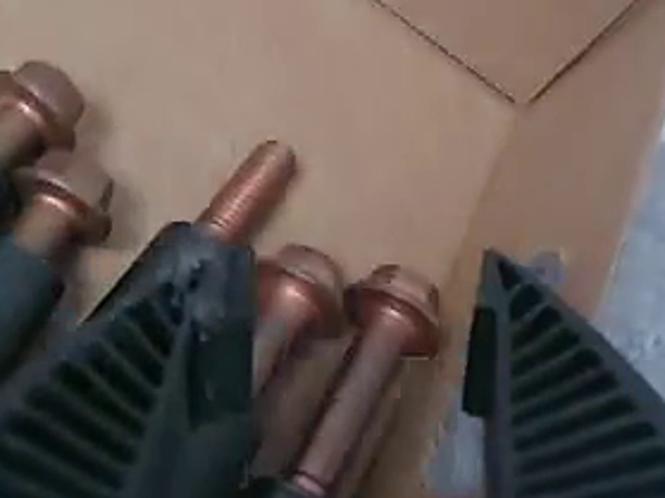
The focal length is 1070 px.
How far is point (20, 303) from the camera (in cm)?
17.6
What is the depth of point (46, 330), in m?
0.184
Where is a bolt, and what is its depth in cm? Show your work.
Pixel: (396, 306)
Edges: (339, 487), (408, 269)
Apparent size = sqrt((408 - 339)^2 + (487 - 269)^2) = 229 px
Physical size: about 4.3 cm
Depth = focal length * physical size / apparent size = 1070 * 4.3 / 229 = 20.1 cm
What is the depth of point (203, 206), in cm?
21.7
